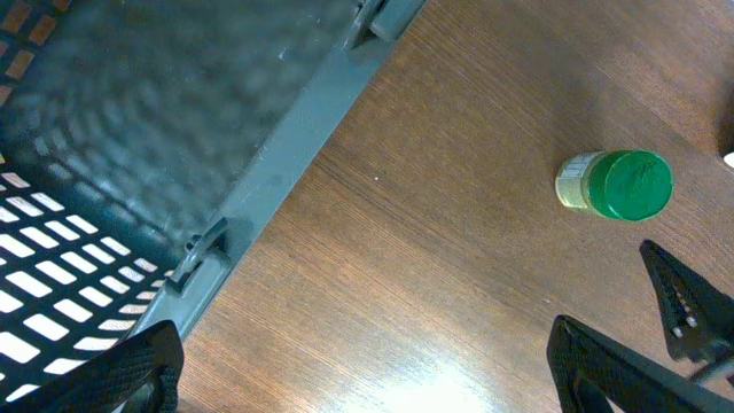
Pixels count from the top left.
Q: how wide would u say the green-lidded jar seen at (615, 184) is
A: 6.2 cm.
